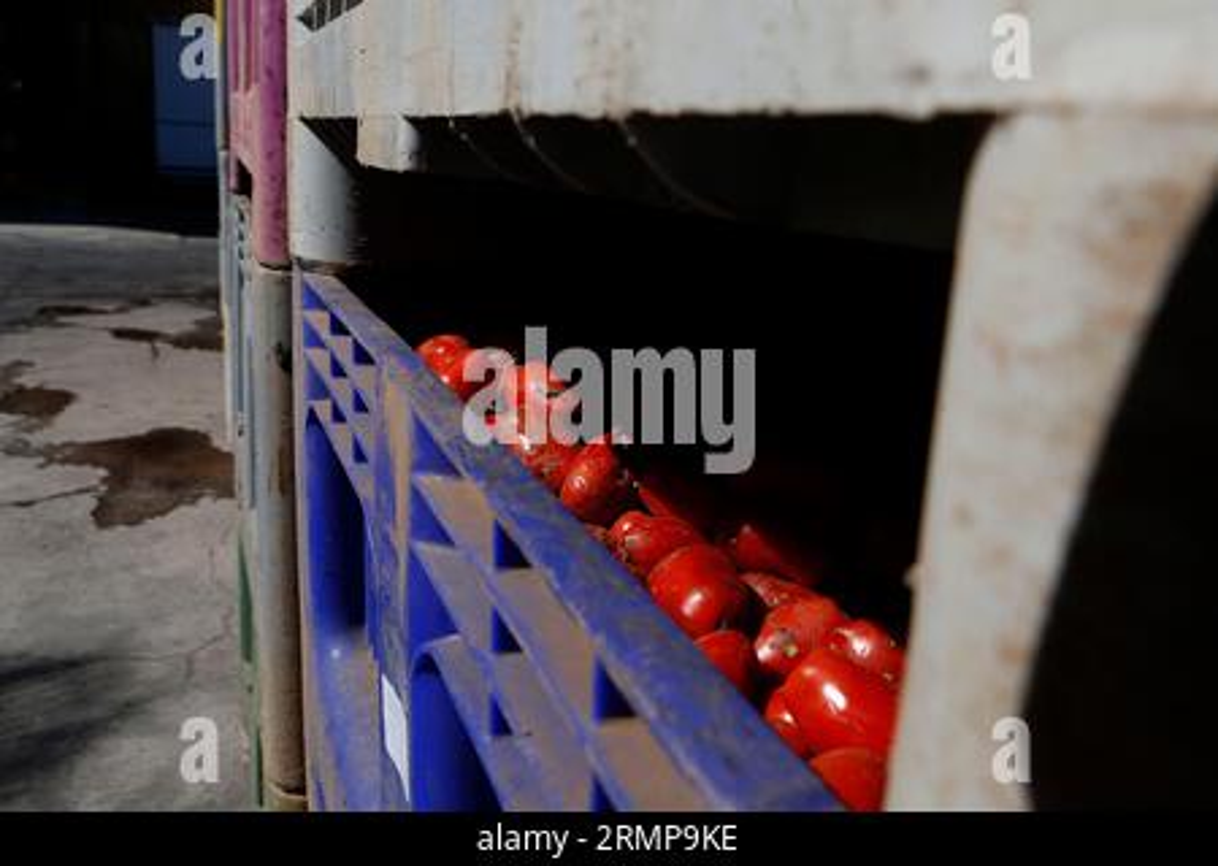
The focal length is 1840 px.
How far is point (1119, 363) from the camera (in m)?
0.507
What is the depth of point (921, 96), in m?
0.547
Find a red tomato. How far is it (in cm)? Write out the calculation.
Position in the image: (840, 704)
Edge pixels: (791, 675), (891, 737)
Size in the image = sqrt((891 - 791)**2 + (737 - 675)**2) = 118 px
True size ~ 5.8 cm
Distance from the camera = focal length * true size / size in the image = 1840 * 5.8 / 118 = 90.4 cm
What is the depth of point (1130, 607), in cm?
51.2
